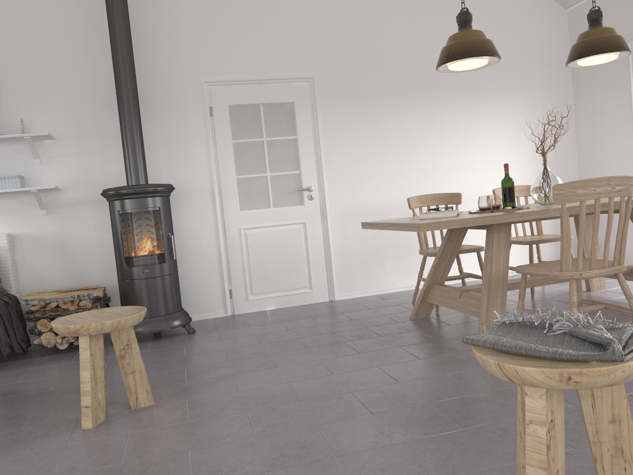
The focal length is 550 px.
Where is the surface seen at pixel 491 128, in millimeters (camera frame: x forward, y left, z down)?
(5462, -1746, -1087)

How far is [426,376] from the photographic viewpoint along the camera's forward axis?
8.93 ft

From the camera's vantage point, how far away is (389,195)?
5.22 meters

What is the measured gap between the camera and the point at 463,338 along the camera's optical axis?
1.53 meters

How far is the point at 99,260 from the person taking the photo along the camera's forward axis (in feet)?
15.1

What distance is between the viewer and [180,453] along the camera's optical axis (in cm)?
212

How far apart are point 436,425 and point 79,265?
3480 millimetres

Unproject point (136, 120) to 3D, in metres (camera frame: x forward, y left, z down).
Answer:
(4.23, 1.39, -0.90)

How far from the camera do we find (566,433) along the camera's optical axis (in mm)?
1964

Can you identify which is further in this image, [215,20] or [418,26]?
[418,26]

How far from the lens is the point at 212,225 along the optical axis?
15.8 feet

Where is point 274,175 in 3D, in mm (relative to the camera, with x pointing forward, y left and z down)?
(4969, 384, -563)

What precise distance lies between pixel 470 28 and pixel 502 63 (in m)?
2.18

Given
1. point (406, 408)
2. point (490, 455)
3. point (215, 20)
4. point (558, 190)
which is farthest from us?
point (215, 20)

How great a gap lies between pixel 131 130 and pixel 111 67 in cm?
76

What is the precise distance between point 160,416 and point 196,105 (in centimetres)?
299

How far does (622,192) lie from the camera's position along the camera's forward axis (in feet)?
8.59

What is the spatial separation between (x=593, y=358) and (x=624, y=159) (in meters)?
4.54

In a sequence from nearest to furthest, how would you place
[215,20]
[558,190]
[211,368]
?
[558,190]
[211,368]
[215,20]

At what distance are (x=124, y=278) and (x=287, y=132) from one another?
192cm

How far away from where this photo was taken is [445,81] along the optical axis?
532 cm

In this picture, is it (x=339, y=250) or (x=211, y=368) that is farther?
(x=339, y=250)

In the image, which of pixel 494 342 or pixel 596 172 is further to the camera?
pixel 596 172
